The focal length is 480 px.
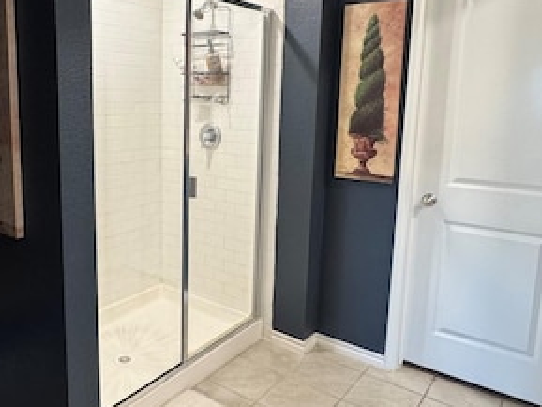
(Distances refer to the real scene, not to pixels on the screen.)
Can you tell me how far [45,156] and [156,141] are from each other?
5.49 ft

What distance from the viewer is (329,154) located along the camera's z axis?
106 inches

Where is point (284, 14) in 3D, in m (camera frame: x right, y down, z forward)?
(0.06, -1.02, 2.55)

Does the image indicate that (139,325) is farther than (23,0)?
Yes

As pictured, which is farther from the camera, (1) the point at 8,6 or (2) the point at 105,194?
(2) the point at 105,194

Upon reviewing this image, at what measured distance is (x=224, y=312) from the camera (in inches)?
119

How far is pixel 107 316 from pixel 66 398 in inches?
60.0

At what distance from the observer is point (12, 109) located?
1286mm

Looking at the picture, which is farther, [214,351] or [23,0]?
[214,351]

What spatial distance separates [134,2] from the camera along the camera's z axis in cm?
266

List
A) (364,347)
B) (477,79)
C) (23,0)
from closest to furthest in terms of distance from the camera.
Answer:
(23,0)
(477,79)
(364,347)

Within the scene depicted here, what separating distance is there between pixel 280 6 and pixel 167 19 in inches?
26.8

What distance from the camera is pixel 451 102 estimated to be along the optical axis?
2.40 meters

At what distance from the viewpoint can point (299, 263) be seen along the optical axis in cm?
275

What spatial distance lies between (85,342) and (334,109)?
1.78m

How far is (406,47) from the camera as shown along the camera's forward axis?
94.7 inches

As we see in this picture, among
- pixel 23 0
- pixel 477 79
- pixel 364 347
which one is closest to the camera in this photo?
pixel 23 0

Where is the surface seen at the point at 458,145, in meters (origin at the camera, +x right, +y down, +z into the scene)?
(0.85, -0.28, 2.43)

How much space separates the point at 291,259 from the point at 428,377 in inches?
34.8

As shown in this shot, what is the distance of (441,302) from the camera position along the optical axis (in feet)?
8.64

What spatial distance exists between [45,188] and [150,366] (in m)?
1.40

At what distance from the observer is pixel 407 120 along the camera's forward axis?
246 centimetres

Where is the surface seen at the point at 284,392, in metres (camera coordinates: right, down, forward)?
(0.04, 0.92, 2.46)
